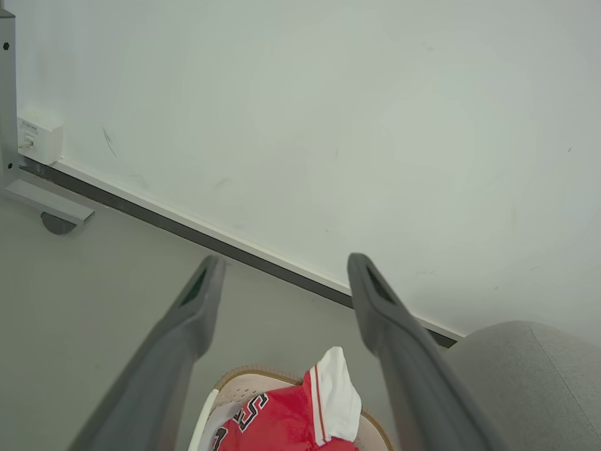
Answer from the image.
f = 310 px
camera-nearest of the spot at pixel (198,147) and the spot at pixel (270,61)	the spot at pixel (270,61)
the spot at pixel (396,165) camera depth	66.2 centimetres
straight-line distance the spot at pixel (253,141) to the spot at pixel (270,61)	15.3 centimetres
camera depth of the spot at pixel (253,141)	64.5 centimetres
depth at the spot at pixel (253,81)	58.6 centimetres
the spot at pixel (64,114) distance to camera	62.6 centimetres
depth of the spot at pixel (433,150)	64.2 centimetres
